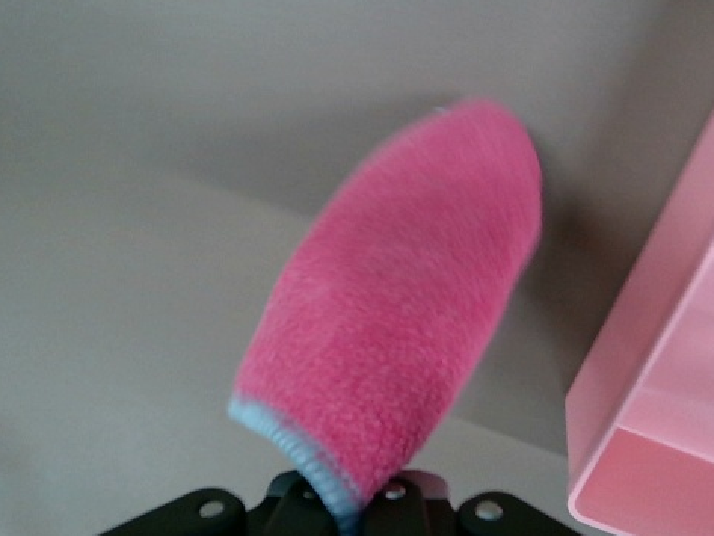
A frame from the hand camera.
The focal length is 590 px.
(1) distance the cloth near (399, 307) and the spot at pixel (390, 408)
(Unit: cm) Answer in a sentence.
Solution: The vector from the cloth near (399, 307) to the spot at pixel (390, 408) has a length of 2.5 centimeters.
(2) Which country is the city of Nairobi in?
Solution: Nairobi is in Kenya.
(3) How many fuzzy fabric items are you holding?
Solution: You are holding one fuzzy fabric item.
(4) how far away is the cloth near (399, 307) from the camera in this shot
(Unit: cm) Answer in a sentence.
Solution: The cloth near (399, 307) appears at a camera distance of 14.0 centimeters.
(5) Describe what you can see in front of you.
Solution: A fuzzy pink fabric item with light blue edging is held in the black gripper at the bottom of the view. Part of a light pink, open container is visible on the right. The background is a plain greyish surface with soft shadows.
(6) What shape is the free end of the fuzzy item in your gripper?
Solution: Rounded, like a fingertip
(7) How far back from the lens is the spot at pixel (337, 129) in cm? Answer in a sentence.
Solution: From the lens, the spot at pixel (337, 129) is about 38.5 centimeters away.
